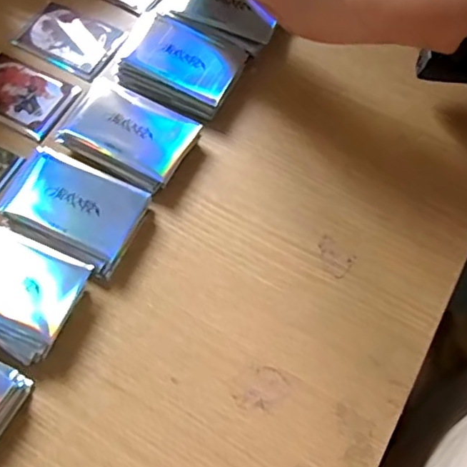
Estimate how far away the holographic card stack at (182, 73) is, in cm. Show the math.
Edges: (124, 42), (231, 89)
Actual size ≈ 10.1 cm
Size in the image = √((231 − 124)² + (89 − 42)²) = 117 px
Focal length ≈ 540 px
Depth = focal length × actual size ÷ size in the image = 540 × 10.1 ÷ 117 = 46.6 cm
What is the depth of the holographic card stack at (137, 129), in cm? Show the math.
Edges: (77, 107), (180, 161)
Actual size ≈ 9.6 cm
Size in the image = √((180 − 77)² + (161 − 107)²) = 116 px
Depth = focal length × actual size ÷ size in the image = 540 × 9.6 ÷ 116 = 44.7 cm
